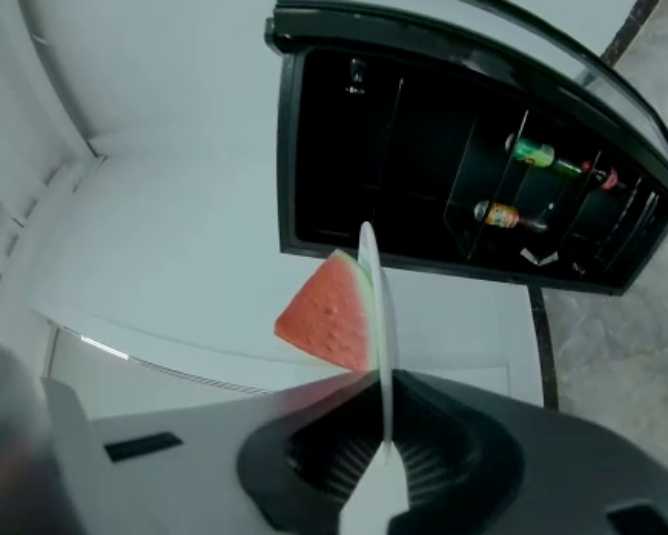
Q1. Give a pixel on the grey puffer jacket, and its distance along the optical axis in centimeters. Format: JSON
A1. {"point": null, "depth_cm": null}

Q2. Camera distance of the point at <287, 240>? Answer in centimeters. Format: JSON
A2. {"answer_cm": 44.9}

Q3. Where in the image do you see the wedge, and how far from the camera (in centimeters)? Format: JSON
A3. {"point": [327, 315], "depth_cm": 13.8}

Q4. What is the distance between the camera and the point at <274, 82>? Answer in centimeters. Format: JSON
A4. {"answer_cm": 87.5}

